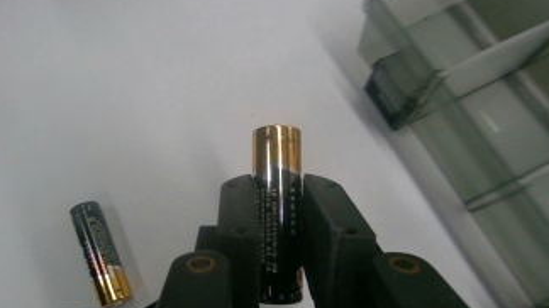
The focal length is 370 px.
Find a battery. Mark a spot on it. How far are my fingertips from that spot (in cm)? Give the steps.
Where the fingertips would meet: at (272, 212), depth ≈ 11.2 cm
Battery: at (107, 275), depth ≈ 16.3 cm
Ahead = object depth − fingertip depth = 16.3 − 11.2 = 5.1 cm
Right of the fingertips ≈ -6.9 cm
Down from the fingertips ≈ 3.1 cm
Straight-line distance = √(ahead² + right² + down²) = √(5.1² + (-6.9)² + 3.1²) = 9.1 cm
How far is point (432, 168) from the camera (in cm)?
17.2
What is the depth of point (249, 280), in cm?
7.5
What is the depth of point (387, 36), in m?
0.154
